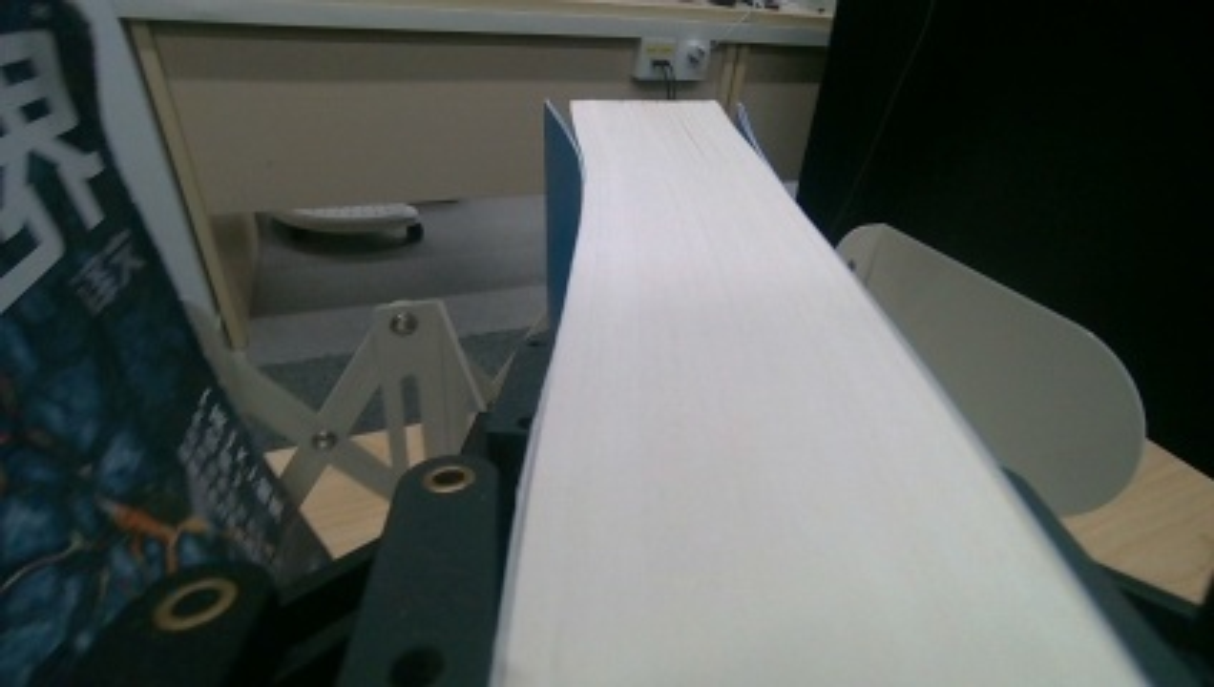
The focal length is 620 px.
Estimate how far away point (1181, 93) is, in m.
0.950
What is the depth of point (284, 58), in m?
1.131
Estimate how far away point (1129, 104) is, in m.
1.016
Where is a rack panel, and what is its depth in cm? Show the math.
Pixel: (1003, 387)
Endpoints: (936, 250), (1120, 491)
Size in the image = √((1120 − 936)² + (491 − 250)²) = 303 px
True size ≈ 11.2 cm
Distance = focal length × true size ÷ size in the image = 620 × 11.2 ÷ 303 = 22.9 cm
